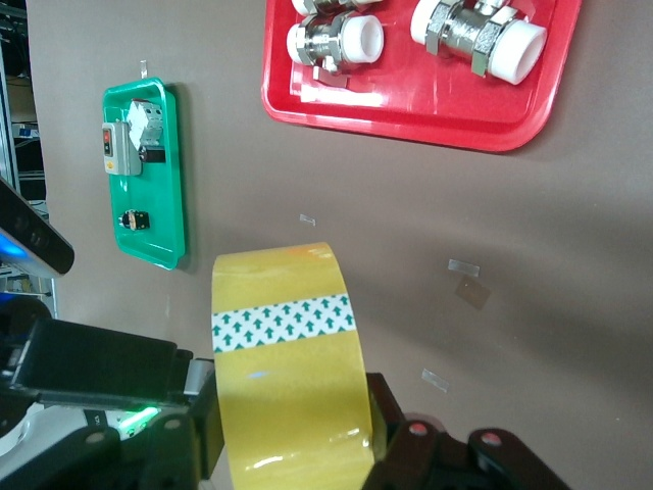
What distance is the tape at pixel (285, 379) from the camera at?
~13.2 cm

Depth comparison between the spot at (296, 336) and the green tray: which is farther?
the green tray

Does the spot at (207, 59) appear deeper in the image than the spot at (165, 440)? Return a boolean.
true

